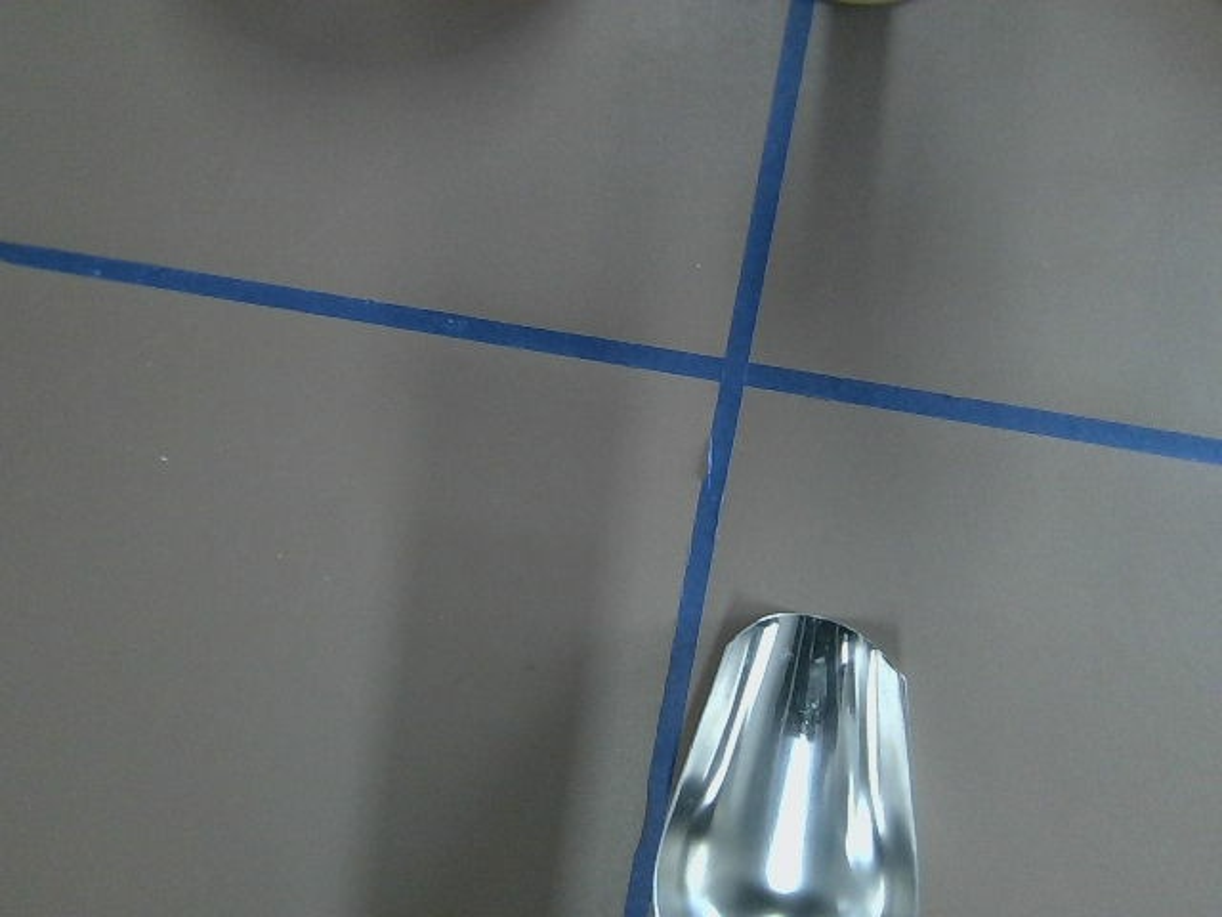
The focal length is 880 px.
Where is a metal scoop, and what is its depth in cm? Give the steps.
Position in the image: (791, 807)
Edge pixels: (686, 765), (907, 765)
Span in the image = 907 - 686 = 221 px
Real span ≈ 8.6 cm
Depth = focal length · real span / span in the image = 880 · 8.6 / 221 = 34.2 cm
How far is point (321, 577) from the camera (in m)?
0.385
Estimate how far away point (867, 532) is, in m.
0.361
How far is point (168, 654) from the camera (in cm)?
39.2
